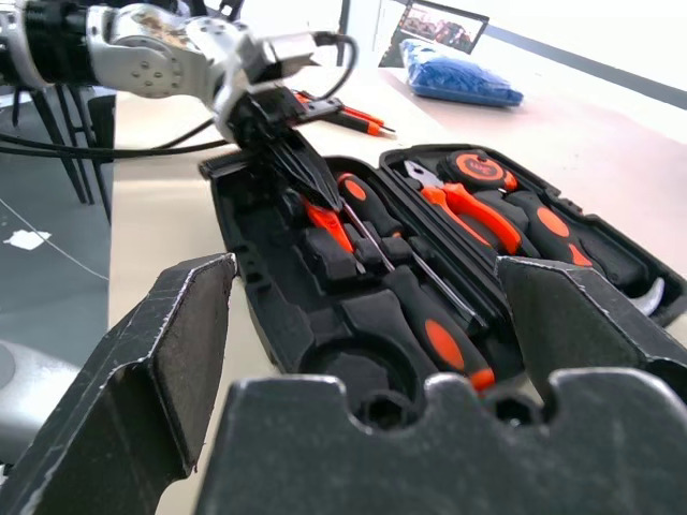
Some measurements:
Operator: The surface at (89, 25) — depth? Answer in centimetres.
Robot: 29.9
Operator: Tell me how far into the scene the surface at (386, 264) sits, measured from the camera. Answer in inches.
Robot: 11.0
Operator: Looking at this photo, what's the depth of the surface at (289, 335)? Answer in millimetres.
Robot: 221
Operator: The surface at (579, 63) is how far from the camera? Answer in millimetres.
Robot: 856
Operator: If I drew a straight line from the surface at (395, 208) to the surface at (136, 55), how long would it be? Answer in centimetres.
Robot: 22.2
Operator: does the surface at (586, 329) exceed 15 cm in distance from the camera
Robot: no
